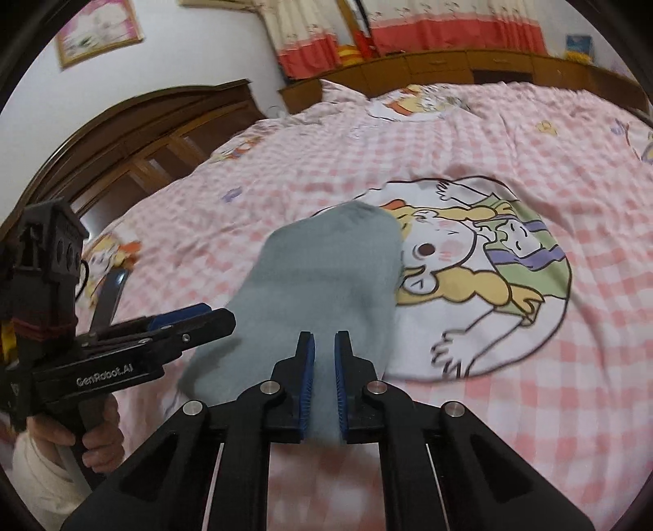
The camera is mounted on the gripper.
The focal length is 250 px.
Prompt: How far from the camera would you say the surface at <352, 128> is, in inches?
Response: Around 21.6in.

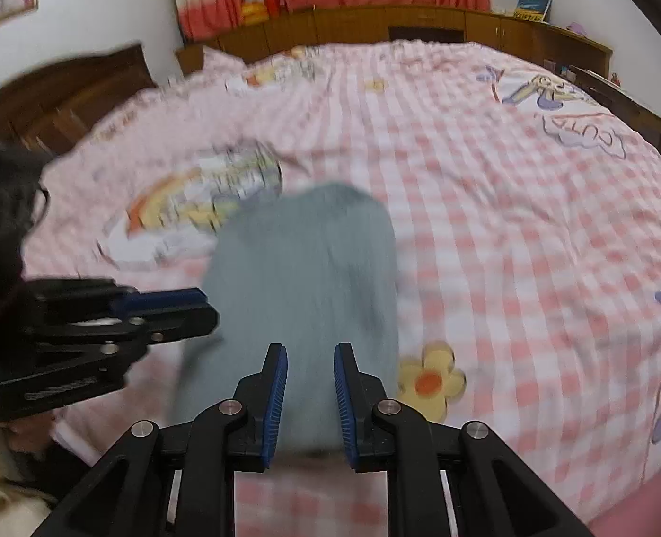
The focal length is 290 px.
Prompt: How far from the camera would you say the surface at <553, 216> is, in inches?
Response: Around 9.5in.

